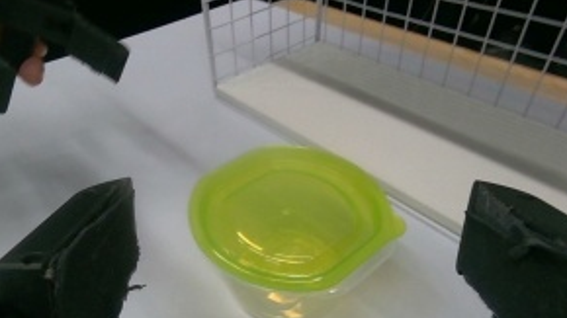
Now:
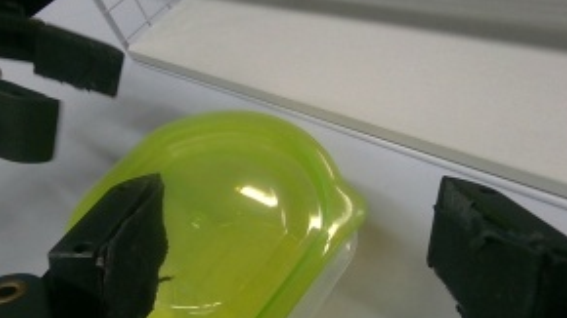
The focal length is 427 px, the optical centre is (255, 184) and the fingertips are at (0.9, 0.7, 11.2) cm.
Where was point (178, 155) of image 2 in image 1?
[280, 167]
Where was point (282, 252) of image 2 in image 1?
[337, 248]
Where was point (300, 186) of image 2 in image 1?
[360, 208]
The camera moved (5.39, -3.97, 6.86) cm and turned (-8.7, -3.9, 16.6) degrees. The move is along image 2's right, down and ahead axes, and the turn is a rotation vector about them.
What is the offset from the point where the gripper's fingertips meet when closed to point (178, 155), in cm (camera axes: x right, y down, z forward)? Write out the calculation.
In image 1: (280, 167)
Lens distortion: small
With the camera's turn undone = (280, 167) rotated by (8.7, 3.9, -16.6) degrees = (294, 91)
Parallax in x = 294 - 178 = 116 px
Pixels from centre = 294 - 255 = 39 px
Depth = (focal length * move right - pixels from centre * move ahead) / parallax = (427 * 5.39 - 39 * 6.86) / 116 = (2301.53 - 267.54) / 116 = 2033.99 / 116 = 17.5 cm
Right of the camera = (x - centre x) * depth / focal length = (178 - 255) * 17.5 / 427 = -3.2 cm
Down from the camera = (y - centre y) * depth / focal length = (155 - 184) * 17.5 / 427 = -1.2 cm
From the fingertips = (right, down, depth) - fingertips = (-3.2, -1.2, 17.5) - (0.9, 0.7, 11.2) = (-4.1, -1.9, 6.3) cm
Between the fingers? no
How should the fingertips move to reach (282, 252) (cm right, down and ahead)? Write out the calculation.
In image 1: (337, 248)
Lens distortion: small
With the camera's turn undone = (337, 248) rotated by (8.7, 3.9, -16.6) degrees = (372, 154)
Parallax in y = 154 - 252 = -98 px
Pixels from centre = 154 - 184 = -30 px
Depth = (focal length * move down - pixels from centre * move ahead) / parallax = (427 * (-3.97) - (-30) * 6.86) / (-98) = (-1695.19 - (-205.8)) / (-98) = -1489.39 / (-98) = 15.2 cm
Right of the camera = (x - centre x) * depth / focal length = (282 - 255) * 15.2 / 427 = 1.0 cm
Down from the camera = (y - centre y) * depth / focal length = (252 - 184) * 15.2 / 427 = 2.4 cm
From the fingertips = (right, down, depth) - fingertips = (1.0, 2.4, 15.2) - (0.9, 0.7, 11.2) = (0.1, 1.7, 4.0) cm
Between the fingers? no
